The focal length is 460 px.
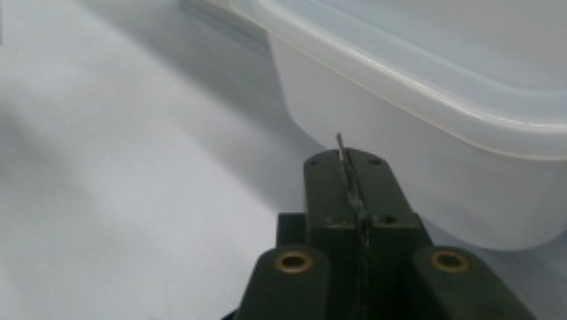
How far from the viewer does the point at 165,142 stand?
224mm

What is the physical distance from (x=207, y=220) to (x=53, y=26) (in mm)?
206

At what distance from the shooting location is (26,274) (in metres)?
0.189

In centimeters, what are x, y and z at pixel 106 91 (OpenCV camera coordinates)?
(-9.7, -3.8, 25.7)

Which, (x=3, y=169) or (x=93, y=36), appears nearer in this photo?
(x=3, y=169)

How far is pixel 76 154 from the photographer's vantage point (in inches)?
9.03

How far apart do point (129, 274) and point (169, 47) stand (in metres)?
0.145

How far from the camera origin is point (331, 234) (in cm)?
7.8

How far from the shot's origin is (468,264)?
70mm

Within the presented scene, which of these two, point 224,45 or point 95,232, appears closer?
point 95,232

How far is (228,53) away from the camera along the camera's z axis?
0.260 metres

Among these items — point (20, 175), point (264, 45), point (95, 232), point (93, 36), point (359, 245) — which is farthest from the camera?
point (93, 36)

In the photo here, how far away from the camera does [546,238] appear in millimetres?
146

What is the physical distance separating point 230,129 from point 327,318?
0.546 feet

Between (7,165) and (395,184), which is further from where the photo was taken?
(7,165)

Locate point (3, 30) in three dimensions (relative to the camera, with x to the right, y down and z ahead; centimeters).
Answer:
(-19.1, -8.8, 31.9)

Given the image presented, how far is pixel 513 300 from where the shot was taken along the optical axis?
61 millimetres

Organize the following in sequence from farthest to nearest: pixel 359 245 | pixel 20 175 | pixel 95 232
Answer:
pixel 20 175, pixel 95 232, pixel 359 245

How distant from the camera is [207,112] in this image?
232 mm

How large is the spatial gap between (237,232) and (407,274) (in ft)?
0.389

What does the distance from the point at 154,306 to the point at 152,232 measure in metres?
0.033

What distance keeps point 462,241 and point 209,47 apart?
6.90 inches

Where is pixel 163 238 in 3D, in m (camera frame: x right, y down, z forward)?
(-0.049, 0.032, 0.188)
